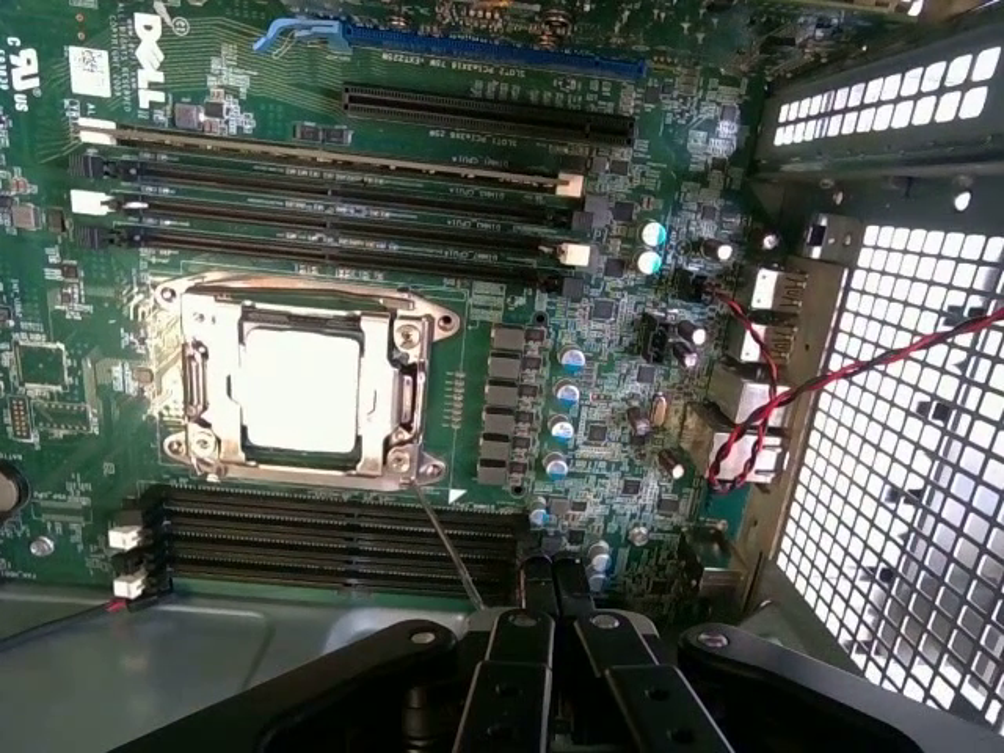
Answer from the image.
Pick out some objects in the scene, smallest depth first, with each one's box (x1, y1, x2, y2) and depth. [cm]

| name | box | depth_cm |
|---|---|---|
| perforated metal panel | [772, 44, 1002, 146] | 12.1 |
| perforated metal panel | [778, 226, 1004, 731] | 15.1 |
| green computer motherboard | [0, 0, 877, 618] | 20.5 |

